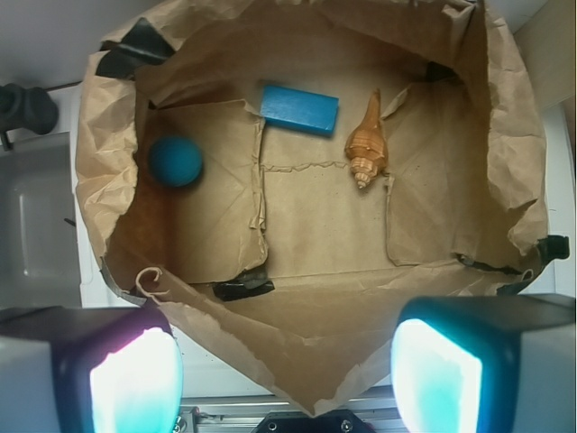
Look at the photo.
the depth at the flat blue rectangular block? 245 mm
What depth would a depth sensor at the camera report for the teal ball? 230 mm
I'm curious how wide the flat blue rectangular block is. 32 mm
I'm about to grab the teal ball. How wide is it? 41 mm
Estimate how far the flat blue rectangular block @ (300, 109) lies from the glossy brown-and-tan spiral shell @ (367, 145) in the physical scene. 63 mm
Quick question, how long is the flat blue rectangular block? 64 mm
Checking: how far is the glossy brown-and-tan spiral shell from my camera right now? 227 mm
